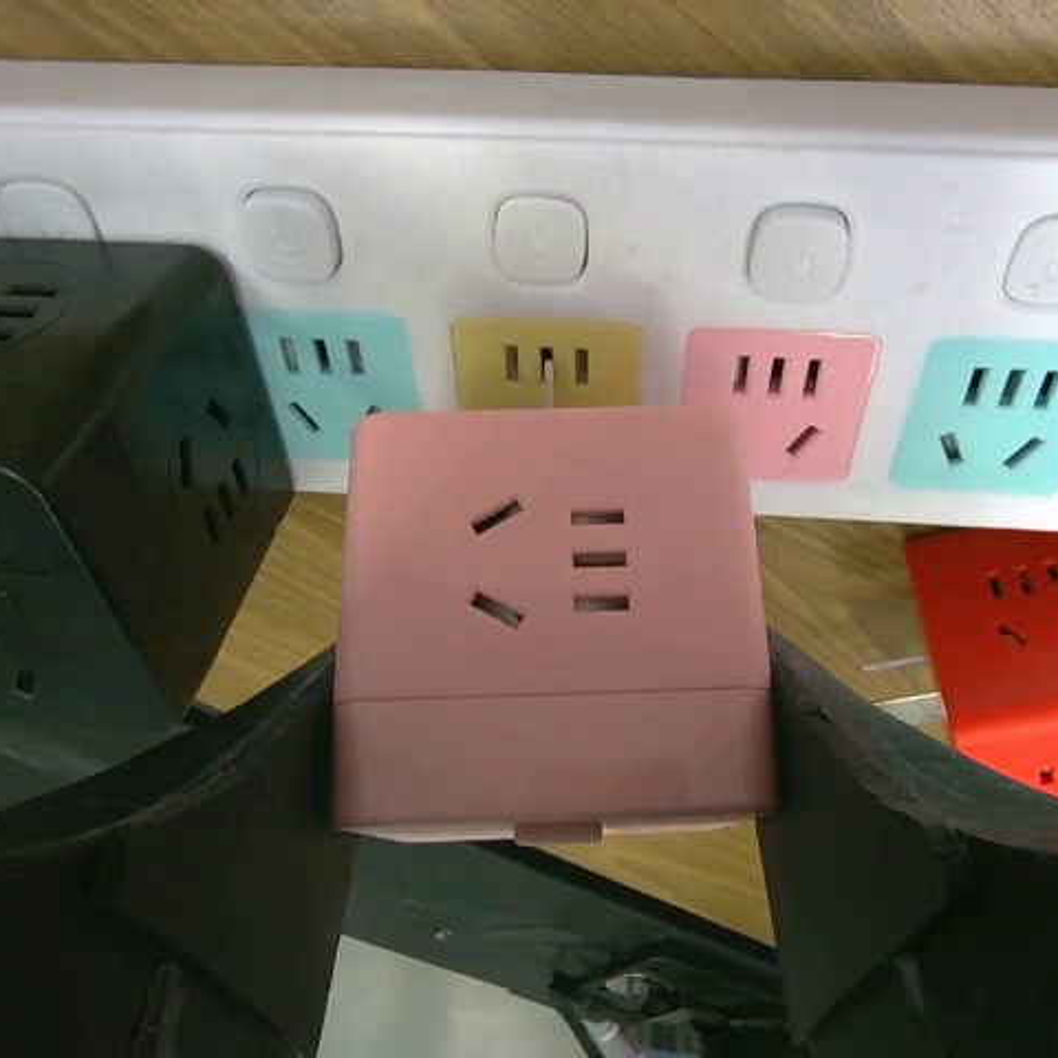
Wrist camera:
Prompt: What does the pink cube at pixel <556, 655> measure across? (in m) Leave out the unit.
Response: 0.058

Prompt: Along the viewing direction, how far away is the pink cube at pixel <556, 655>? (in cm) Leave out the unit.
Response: 11.6

